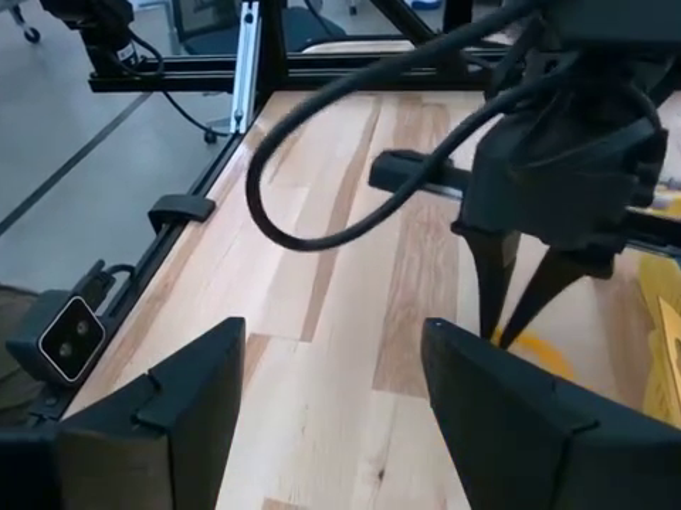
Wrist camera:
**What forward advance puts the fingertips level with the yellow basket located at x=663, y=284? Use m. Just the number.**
0.142

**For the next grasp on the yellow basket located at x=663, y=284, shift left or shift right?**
right

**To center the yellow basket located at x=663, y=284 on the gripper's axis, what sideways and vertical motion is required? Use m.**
right: 0.201 and down: 0.049

